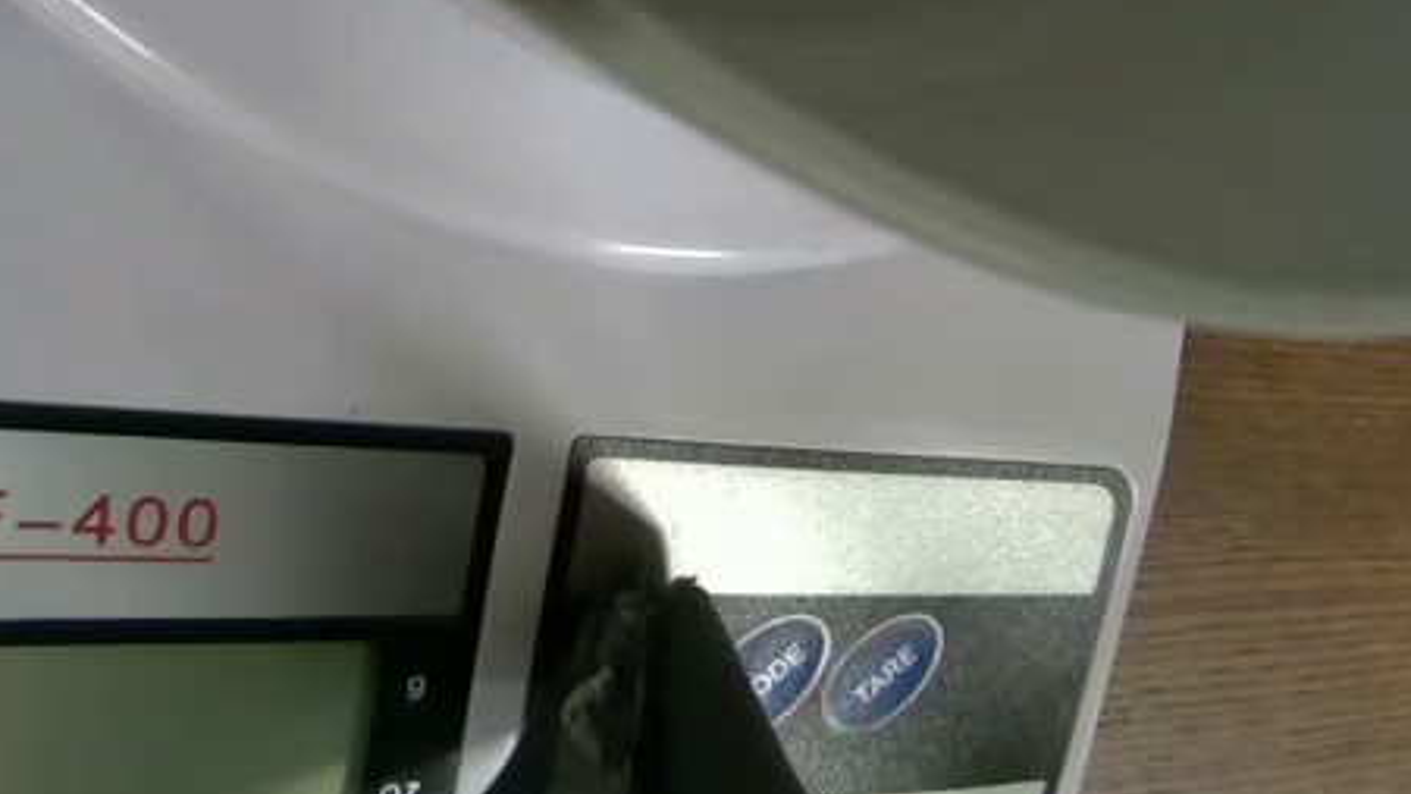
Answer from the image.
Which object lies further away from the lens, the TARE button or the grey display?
TARE button
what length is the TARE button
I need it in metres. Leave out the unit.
0.016
